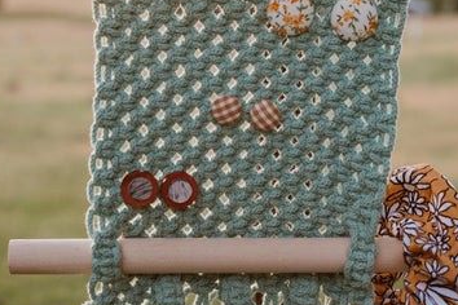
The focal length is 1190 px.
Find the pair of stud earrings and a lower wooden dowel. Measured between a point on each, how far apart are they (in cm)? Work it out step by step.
Pair of stud earrings: at (302, 14), depth: about 55.0 cm
Lower wooden dowel: at (202, 256), depth: about 54.6 cm
Difference across the image: about 12.1 cm
Depth difference = 55.0 - 54.6 = 0.4 cm
Total distance = sqrt(difference across the image^2 + depth difference^2) = sqrt(12.1^2 + 0.4^2) = 12.1 cm
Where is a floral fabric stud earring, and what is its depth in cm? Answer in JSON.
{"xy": [353, 18], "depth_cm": 55.3}
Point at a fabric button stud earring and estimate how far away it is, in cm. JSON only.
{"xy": [290, 12], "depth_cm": 54.9}
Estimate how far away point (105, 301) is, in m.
0.557
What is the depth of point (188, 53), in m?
0.557
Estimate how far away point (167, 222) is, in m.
0.563
